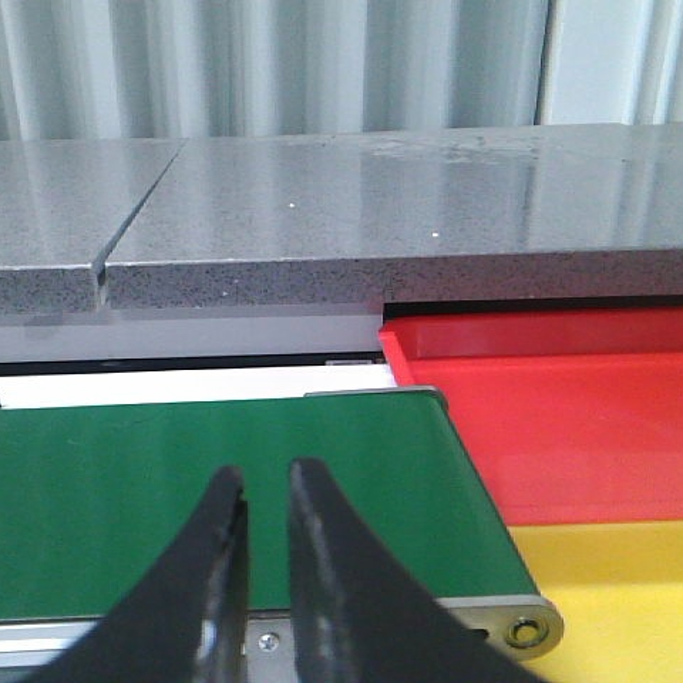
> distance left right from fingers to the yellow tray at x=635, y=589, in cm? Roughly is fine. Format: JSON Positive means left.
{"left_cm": -17}
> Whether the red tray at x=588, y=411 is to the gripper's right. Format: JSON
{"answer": true}
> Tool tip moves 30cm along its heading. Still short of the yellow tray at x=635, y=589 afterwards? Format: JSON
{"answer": false}
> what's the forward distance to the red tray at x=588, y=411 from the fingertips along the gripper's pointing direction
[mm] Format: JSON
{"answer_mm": 324}
